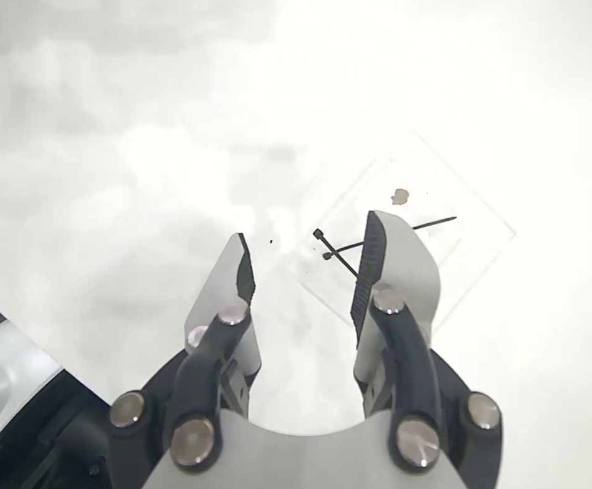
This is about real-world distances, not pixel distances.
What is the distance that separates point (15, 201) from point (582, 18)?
46.1 centimetres

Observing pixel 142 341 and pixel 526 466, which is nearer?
pixel 142 341

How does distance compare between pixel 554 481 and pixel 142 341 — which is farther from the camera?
pixel 554 481

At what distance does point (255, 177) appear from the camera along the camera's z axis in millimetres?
211

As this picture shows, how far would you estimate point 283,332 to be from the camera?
0.730 ft

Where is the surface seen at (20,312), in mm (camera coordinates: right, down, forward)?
(-180, 45, 210)

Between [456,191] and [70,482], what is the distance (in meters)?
0.75

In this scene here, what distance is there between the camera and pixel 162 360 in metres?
0.22

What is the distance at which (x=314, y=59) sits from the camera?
0.20 metres

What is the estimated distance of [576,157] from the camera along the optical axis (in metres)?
0.22

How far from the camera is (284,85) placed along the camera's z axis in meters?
0.20

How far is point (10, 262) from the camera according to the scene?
0.21 m

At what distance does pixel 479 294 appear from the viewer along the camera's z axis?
0.749 feet

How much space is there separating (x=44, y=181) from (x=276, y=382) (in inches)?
8.12

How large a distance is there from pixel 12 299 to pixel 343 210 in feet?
0.75

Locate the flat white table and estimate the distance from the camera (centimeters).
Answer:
[491, 49], 20.7 centimeters

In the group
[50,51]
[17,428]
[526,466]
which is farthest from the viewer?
[17,428]

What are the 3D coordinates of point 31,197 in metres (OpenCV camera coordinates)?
(-0.174, -0.030, 0.204)
